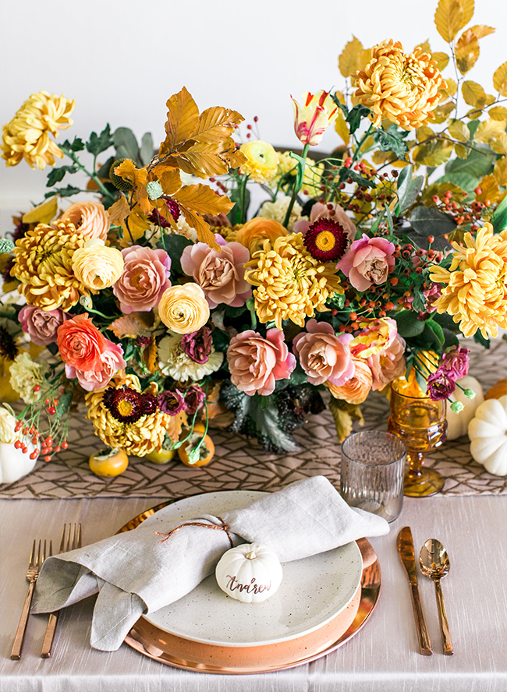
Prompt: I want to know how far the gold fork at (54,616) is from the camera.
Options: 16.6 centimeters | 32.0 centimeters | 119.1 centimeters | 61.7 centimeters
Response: 119.1 centimeters

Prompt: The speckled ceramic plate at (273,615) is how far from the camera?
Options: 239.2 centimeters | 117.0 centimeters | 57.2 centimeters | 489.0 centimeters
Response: 117.0 centimeters

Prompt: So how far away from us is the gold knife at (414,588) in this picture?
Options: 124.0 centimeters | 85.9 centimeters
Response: 124.0 centimeters

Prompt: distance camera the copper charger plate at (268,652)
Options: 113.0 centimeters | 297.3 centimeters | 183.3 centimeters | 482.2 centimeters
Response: 113.0 centimeters

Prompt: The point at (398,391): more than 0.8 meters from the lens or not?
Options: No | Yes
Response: Yes

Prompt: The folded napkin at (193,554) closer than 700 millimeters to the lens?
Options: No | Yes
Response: No

